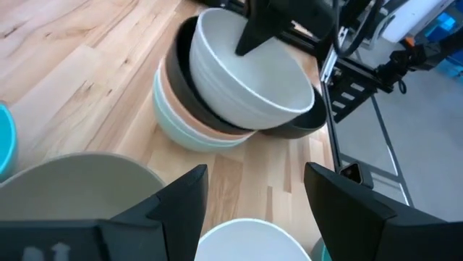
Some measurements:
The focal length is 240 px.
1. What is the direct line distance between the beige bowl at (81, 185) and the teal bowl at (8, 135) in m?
0.074 meters.
